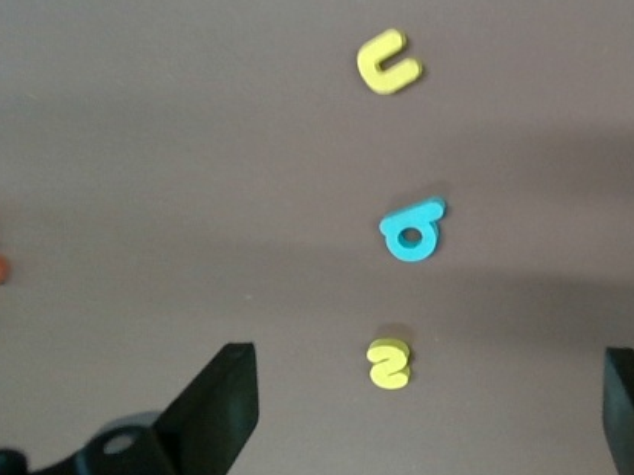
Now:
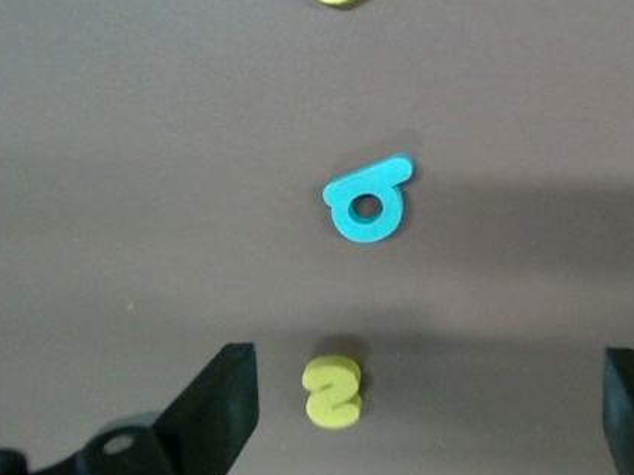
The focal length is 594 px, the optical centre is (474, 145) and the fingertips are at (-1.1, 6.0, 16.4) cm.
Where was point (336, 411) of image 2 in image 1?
[391, 377]
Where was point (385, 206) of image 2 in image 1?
[424, 236]
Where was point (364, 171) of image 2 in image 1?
[408, 211]
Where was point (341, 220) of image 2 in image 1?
[392, 245]
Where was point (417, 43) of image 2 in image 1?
[447, 117]
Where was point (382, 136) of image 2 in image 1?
[422, 184]
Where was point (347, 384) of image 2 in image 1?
[398, 359]
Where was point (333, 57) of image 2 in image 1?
[385, 128]
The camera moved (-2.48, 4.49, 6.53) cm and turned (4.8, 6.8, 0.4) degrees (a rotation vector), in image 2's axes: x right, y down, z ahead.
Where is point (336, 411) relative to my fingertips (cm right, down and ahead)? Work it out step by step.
Same point in image 1: (391, 377)
Lens distortion: small
Without the rotation = (391, 377) rotated by (-4.8, -6.8, -0.4) degrees = (315, 444)
Disparity in y = 444 - 411 = 33 px
Pixels from centre = 444 - 145 = 299 px
Depth = (focal length × move down - pixels from centre × move ahead) / disparity = (594 × 4.49 - 299 × 6.53) / 33 = (2667.06 - 1952.47) / 33 = 714.59 / 33 = 21.7 cm
Right of the camera = (x - centre x) × depth / focal length = (336 - 474) × 21.7 / 594 = -5.0 cm
Down from the camera = (y - centre y) × depth / focal length = (411 - 145) × 21.7 / 594 = 9.7 cm
Offset = (right, down, depth) - fingertips = (-5.0, 9.7, 21.7) - (-1.1, 6.0, 16.4) = (-3.9, 3.7, 5.3) cm
Between the fingers? no
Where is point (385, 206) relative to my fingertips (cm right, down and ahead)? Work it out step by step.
Same point in image 1: (424, 236)
Lens distortion: small
Without the rotation = (424, 236) rotated by (-4.8, -6.8, -0.4) degrees = (351, 290)
Disparity in y = 290 - 206 = 84 px
Pixels from centre = 290 - 145 = 145 px
Depth = (focal length × move down - pixels from centre × move ahead) / disparity = (594 × 4.49 - 145 × 6.53) / 84 = (2667.06 - 946.85) / 84 = 1720.21 / 84 = 20.5 cm
Right of the camera = (x - centre x) × depth / focal length = (385 - 474) × 20.5 / 594 = -3.1 cm
Down from the camera = (y - centre y) × depth / focal length = (206 - 145) × 20.5 / 594 = 2.1 cm
Offset = (right, down, depth) - fingertips = (-3.1, 2.1, 20.5) - (-1.1, 6.0, 16.4) = (-2.0, -3.9, 4.1) cm
Between the fingers? no
